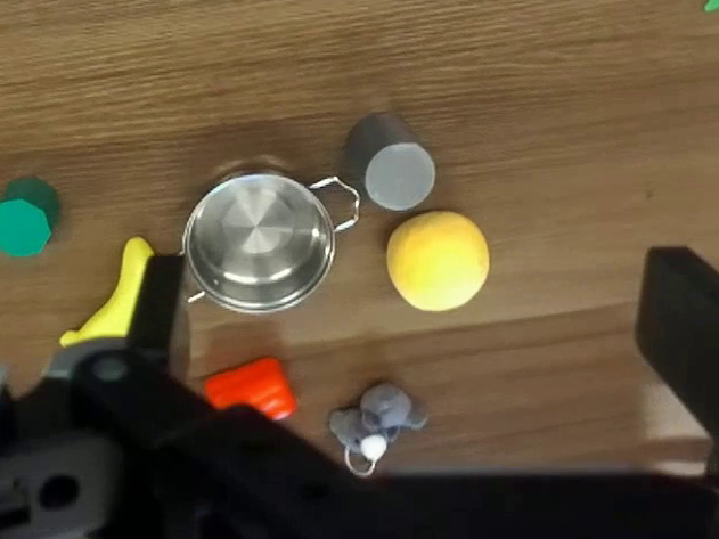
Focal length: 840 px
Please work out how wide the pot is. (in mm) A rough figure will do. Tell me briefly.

102 millimetres, roughly.

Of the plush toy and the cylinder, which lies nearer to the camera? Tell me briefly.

The cylinder.

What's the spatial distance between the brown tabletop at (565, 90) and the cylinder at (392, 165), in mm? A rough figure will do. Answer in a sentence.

The distance is about 147 millimetres.

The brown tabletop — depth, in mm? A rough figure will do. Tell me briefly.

Looks like 557 millimetres.

